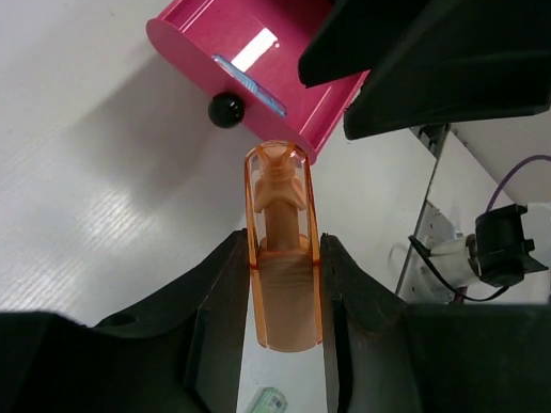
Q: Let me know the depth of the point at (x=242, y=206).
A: Its depth is about 0.467 meters.
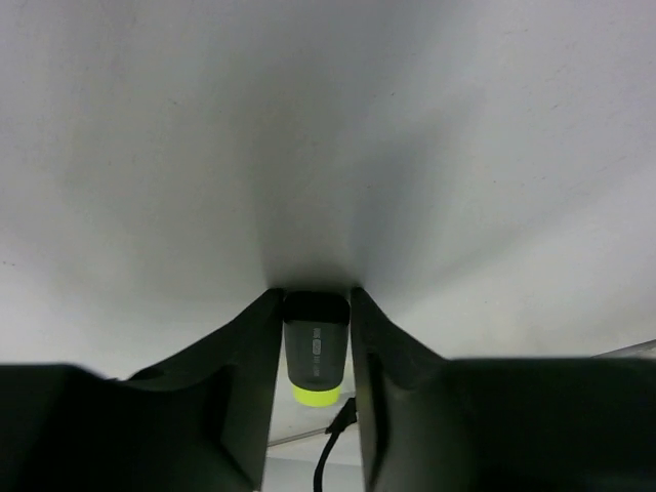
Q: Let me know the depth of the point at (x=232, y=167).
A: Its depth is about 0.096 meters.
